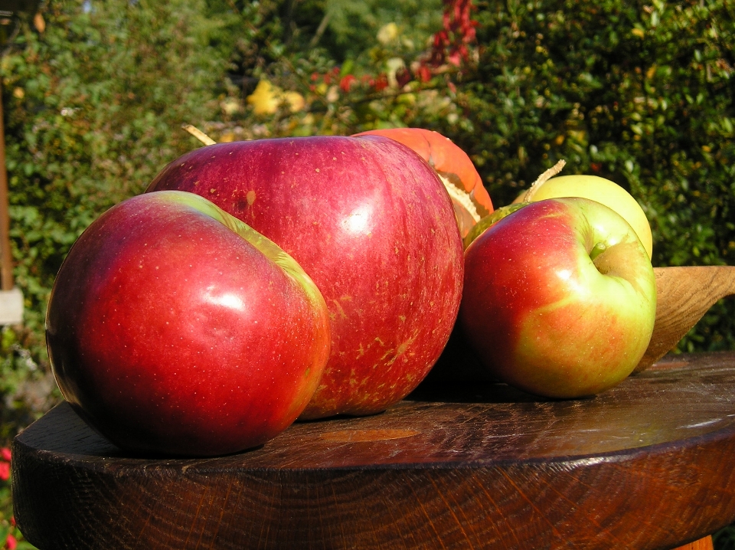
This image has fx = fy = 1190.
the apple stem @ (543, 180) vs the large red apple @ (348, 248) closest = large red apple
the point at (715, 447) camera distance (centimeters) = 32.6
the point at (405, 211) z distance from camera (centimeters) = 36.9
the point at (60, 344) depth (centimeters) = 32.3
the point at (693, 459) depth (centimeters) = 32.3
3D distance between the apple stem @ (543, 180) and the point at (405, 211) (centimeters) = 10.1
